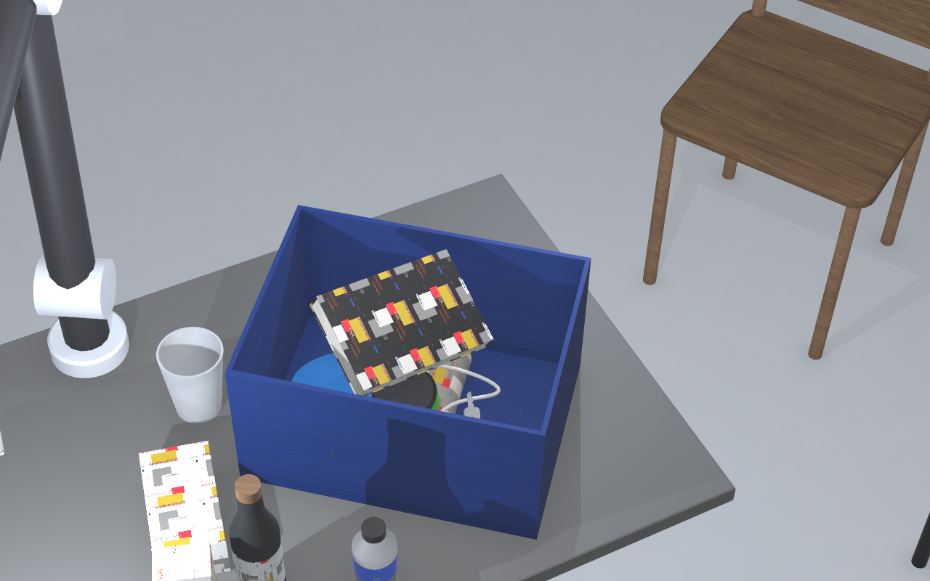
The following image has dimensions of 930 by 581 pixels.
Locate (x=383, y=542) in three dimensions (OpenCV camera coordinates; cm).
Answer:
(-9.9, 30.5, 200.0)

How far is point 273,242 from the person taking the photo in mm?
3562

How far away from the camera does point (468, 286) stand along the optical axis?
2253 mm

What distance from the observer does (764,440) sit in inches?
126.83

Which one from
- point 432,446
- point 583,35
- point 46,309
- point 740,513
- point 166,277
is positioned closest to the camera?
point 432,446

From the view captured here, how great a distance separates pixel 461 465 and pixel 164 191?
1.79 meters

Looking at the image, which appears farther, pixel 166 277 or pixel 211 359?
pixel 166 277

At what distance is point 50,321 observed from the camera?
340.3 centimetres

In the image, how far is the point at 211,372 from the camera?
2.17 m

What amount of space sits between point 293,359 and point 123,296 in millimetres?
1223

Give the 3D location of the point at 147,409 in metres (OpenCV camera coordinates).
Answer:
(-0.434, 0.163, 2.265)

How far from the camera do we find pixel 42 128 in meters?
2.02

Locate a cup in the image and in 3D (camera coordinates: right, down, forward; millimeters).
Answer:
(189, 361), at (-374, 96, 2251)

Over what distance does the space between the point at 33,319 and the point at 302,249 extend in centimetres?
132.4

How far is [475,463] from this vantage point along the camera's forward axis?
2.04 metres

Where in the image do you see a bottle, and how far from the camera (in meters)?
(255,535), 1.940 meters

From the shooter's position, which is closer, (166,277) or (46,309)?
(46,309)

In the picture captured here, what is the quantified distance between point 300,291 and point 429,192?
1.40 meters

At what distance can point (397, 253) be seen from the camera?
223.9 centimetres
